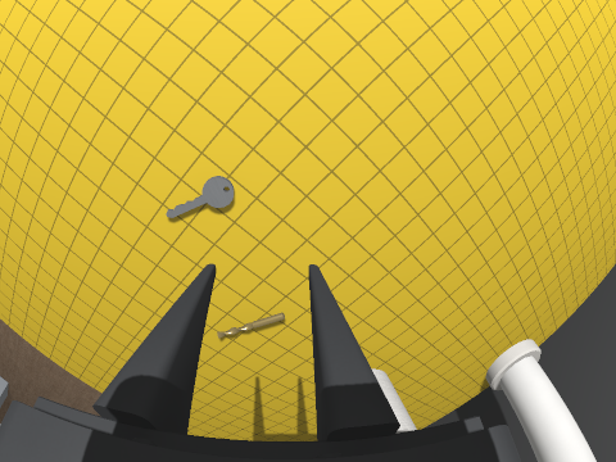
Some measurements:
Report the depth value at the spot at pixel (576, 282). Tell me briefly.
Roughly 29.2 cm.

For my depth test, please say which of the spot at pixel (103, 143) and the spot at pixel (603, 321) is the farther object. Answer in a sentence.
It's the spot at pixel (603, 321).

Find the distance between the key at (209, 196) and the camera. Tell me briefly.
Estimated at 19.5 cm.

